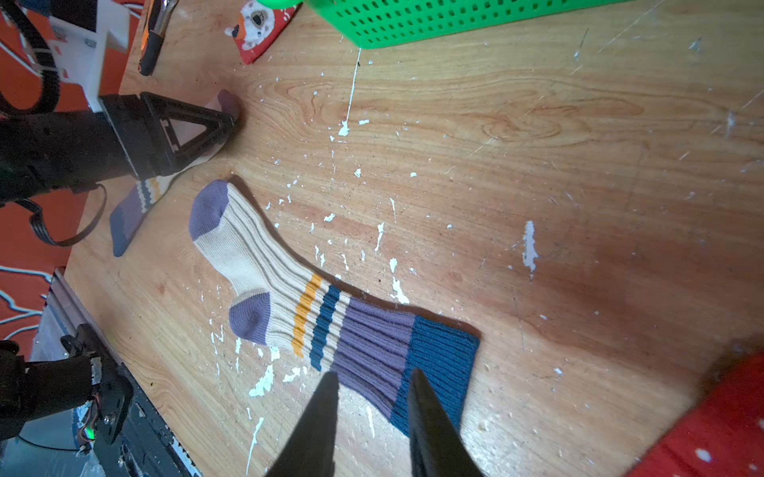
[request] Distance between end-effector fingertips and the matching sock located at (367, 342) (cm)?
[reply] 10.7 cm
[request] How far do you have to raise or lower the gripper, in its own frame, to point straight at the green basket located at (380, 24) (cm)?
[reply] 12.9 cm up
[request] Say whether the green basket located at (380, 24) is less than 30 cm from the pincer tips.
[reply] yes
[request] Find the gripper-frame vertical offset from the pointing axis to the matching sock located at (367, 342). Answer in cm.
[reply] 6.9 cm down
